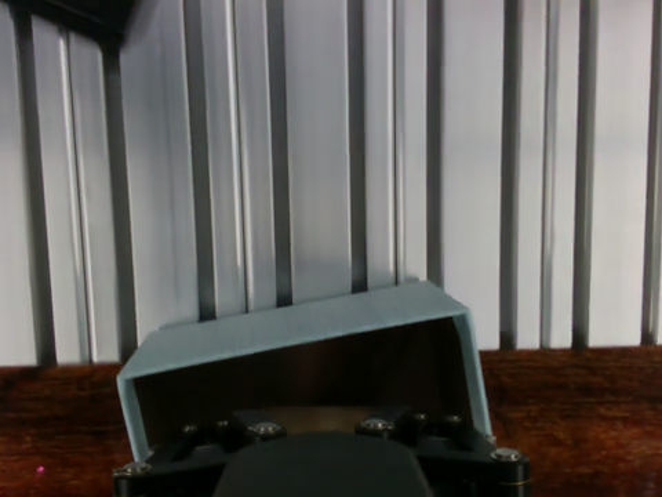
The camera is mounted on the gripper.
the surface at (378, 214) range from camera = 12.8 inches
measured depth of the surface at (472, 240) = 13.1 inches
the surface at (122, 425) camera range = 12.7 inches
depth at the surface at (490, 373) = 13.4 inches
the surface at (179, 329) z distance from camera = 12.1 inches
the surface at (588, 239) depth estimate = 13.3 inches
